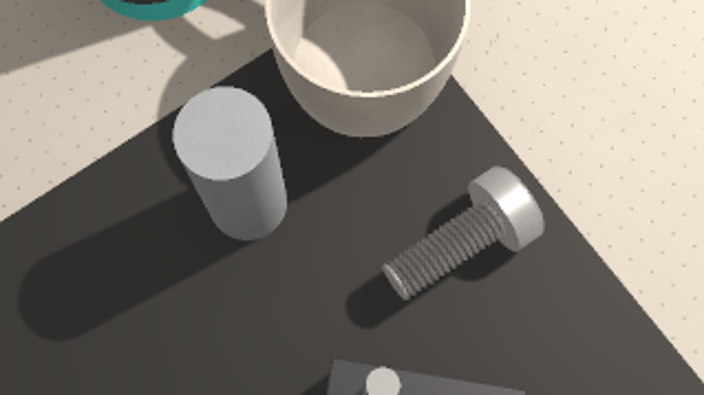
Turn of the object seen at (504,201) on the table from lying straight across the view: 34 degrees
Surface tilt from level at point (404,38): 0 degrees
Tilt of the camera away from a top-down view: 16 degrees
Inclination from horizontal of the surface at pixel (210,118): 0 degrees
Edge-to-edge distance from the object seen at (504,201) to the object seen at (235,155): 0.04m
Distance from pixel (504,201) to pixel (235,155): 0.10m
